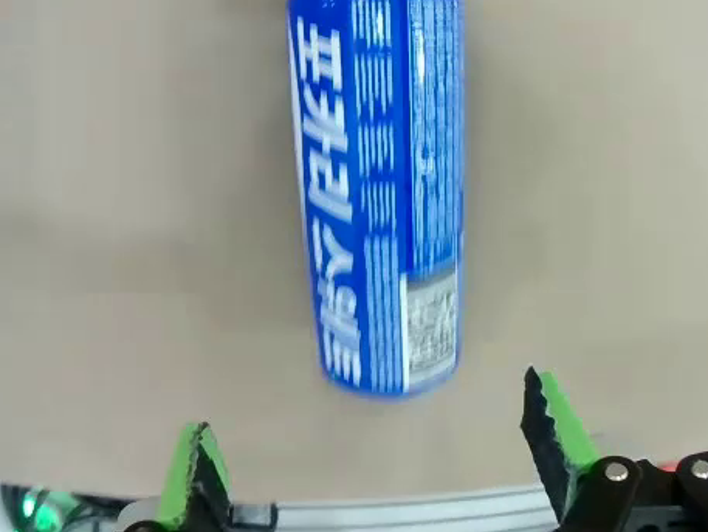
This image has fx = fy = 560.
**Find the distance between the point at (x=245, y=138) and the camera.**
Maybe 0.194 m.

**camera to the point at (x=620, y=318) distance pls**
Maybe 0.247 m.

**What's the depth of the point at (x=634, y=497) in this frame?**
0.093 m.

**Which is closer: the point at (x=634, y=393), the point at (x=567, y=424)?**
That's the point at (x=567, y=424).

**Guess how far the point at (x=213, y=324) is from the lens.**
Somewhere near 0.226 m.

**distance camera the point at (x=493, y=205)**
About 0.215 m.

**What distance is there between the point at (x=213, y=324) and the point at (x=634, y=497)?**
Straight line: 0.175 m.

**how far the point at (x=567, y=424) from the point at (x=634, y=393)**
Straight line: 0.183 m.

